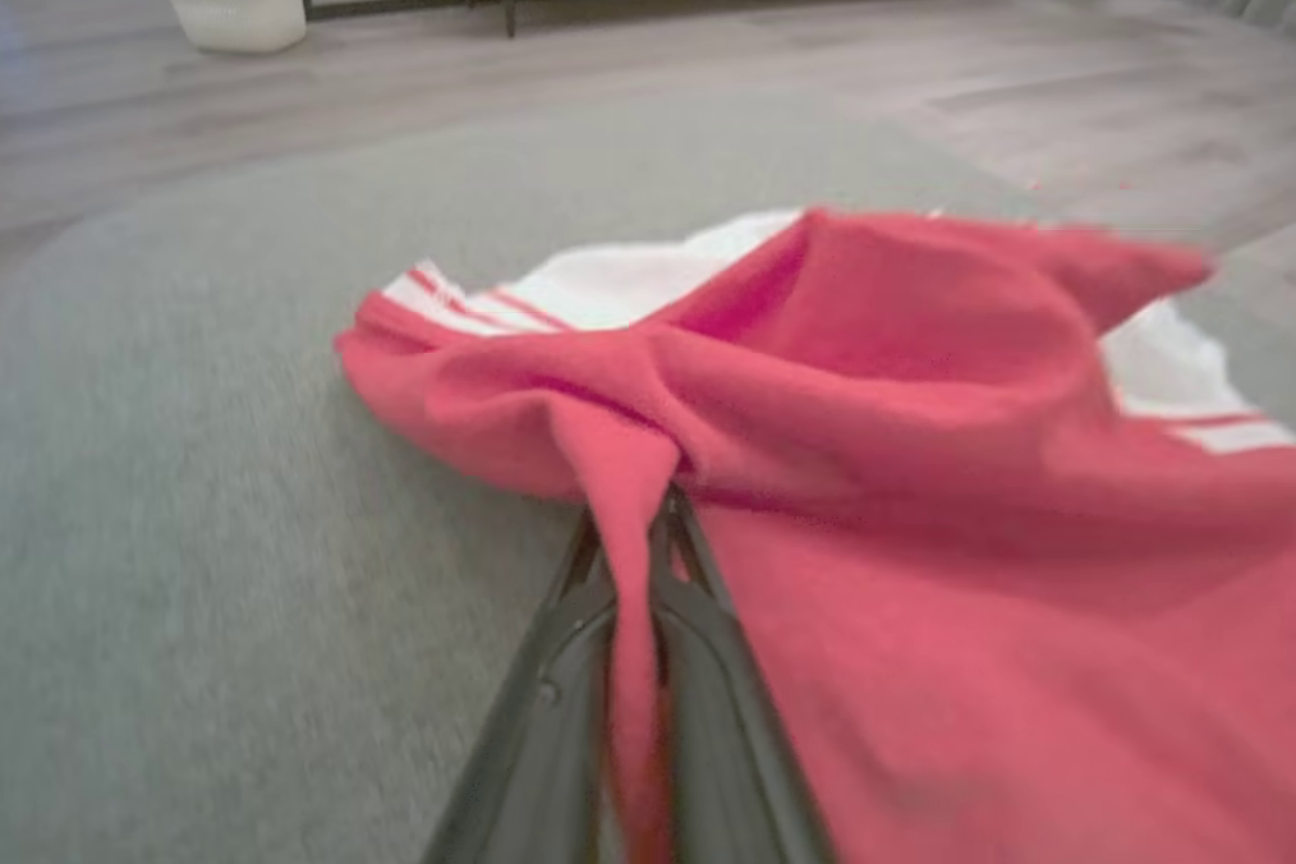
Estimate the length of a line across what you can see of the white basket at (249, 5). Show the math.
Real size ~ 28.8 cm
Opposite edges: (173, 5), (302, 5)
Size in the image = 302 - 173 = 129 px
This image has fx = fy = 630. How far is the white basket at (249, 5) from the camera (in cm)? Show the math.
Distance from the camera = focal length * real size / size in the image = 630 * 28.8 / 129 = 140.7 cm
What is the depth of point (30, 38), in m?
1.641
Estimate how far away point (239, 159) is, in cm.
112.7
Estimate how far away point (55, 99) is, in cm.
133.2
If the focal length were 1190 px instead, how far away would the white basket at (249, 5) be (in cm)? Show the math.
Distance from the camera = focal length * real size / size in the image = 1190 * 28.8 / 129 = 265.7 cm
